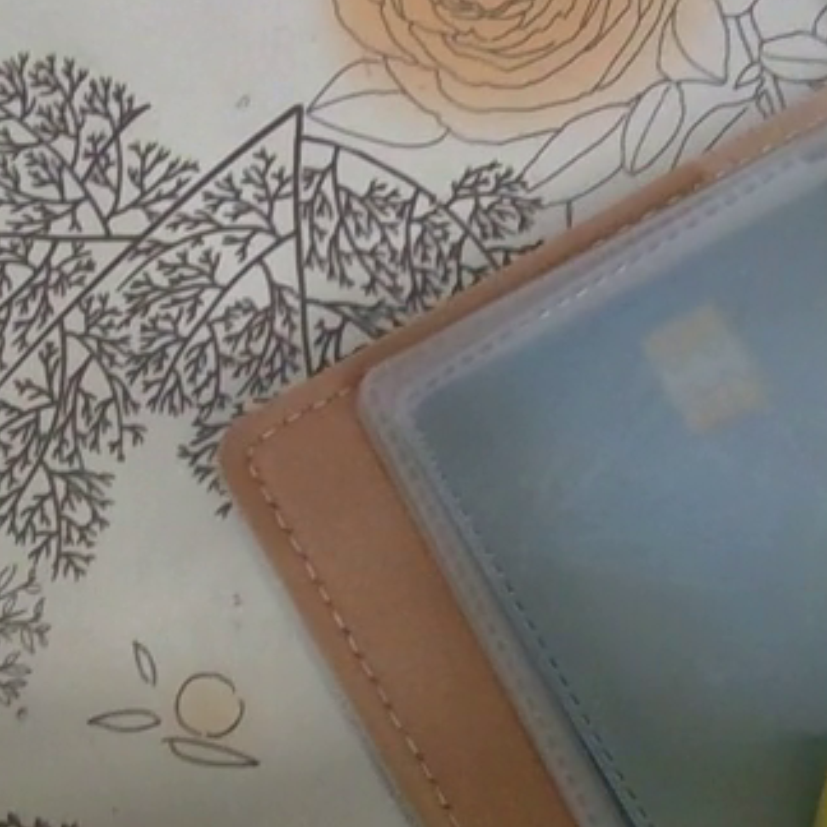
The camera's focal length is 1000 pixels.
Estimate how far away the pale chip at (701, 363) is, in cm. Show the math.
True span ~ 1.2 cm
Opposite edges: (678, 317), (730, 420)
Apparent span = sqrt((730 - 678)**2 + (420 - 317)**2) = 115 px
Distance = focal length * true span / apparent span = 1000 * 1.2 / 115 = 10.4 cm
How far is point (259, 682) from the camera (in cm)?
10.9
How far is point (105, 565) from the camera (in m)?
0.112
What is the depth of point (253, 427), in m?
0.111
